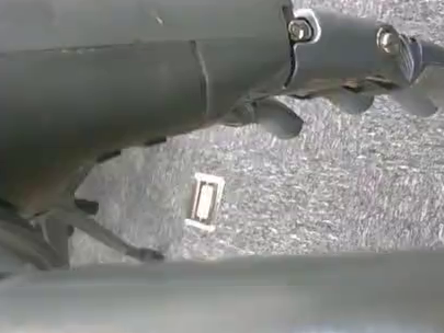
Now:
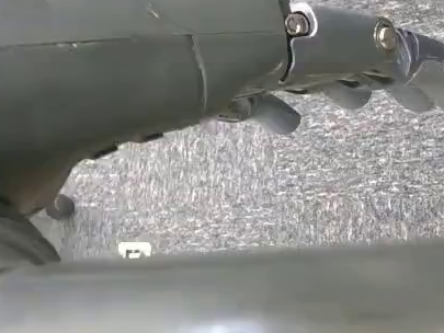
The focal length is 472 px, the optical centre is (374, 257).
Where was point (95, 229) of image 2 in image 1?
[176, 154]
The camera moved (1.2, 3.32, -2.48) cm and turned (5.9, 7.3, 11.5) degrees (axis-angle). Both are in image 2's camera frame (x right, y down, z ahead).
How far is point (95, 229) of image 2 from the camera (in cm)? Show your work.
Match in image 1: (176, 154)
Lens distortion: small
With the camera's turn undone = (176, 154) rotated by (-5.9, -7.3, -11.5) degrees = (91, 248)
Parallax in y = 248 − 229 = 19 px
Pixels from centre = 248 − 257 = -9 px
Depth = (focal length × move down − pixels from centre × move ahead) ÷ parallax = (472 × 3.32 − (-9) × (-2.48)) ÷ 19 = (1567.04 − 22.32) ÷ 19 = 1544.72 ÷ 19 = 81.3 cm
